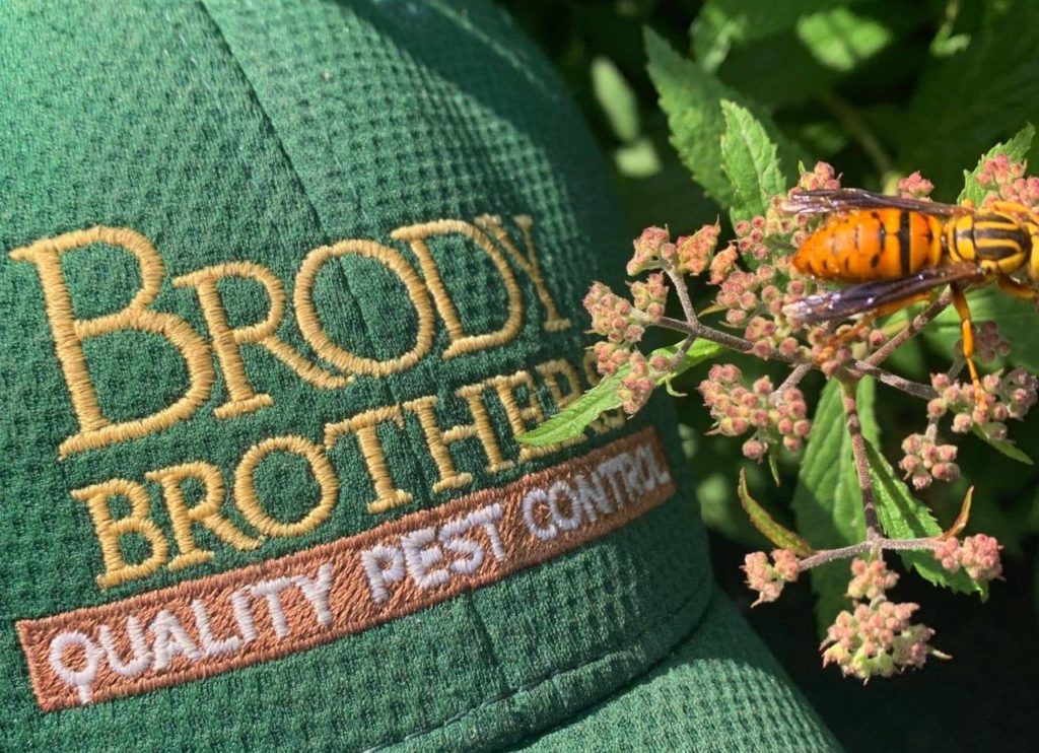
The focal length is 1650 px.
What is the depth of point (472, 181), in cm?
20.9
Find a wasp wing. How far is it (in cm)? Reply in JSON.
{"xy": [877, 295], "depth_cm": 18.0}
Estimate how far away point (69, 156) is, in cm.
19.0
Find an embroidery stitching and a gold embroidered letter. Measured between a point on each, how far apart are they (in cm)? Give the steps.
Embroidery stitching: pixel (339, 579), depth: about 19.1 cm
Gold embroidered letter: pixel (109, 324), depth: about 18.7 cm
Offset across the image: about 3.9 cm
Depth offset = 19.1 - 18.7 = 0.4 cm
Straight-line distance = sqrt(offset across the image^2 + depth offset^2) = sqrt(3.9^2 + 0.4^2) = 3.9 cm
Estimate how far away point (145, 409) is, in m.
0.187
